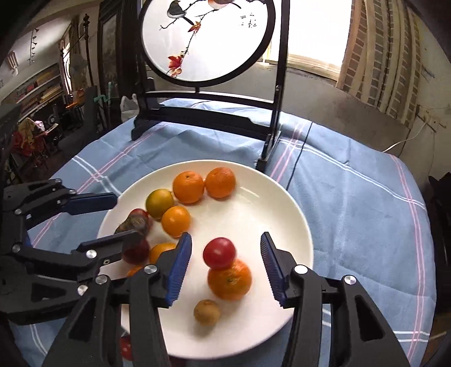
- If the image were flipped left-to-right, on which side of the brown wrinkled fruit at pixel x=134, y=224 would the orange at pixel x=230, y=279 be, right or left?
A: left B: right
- A
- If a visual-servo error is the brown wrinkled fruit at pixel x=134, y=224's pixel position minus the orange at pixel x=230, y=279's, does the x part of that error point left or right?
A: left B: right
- A
